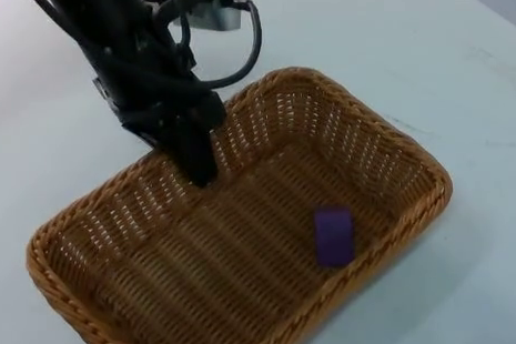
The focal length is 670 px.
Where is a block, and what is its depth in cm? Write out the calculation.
Pixel: (331, 236)
Endpoints: (314, 237), (355, 235)
Apparent size = sqrt((355 - 314)^2 + (237 - 235)^2) = 41 px
Actual size ≈ 3.3 cm
Depth = focal length * actual size / apparent size = 670 * 3.3 / 41 = 53.9 cm
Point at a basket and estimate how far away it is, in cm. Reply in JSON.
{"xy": [406, 188], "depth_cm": 56.3}
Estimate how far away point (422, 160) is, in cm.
54.3
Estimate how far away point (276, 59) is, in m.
0.702
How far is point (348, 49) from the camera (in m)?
0.713
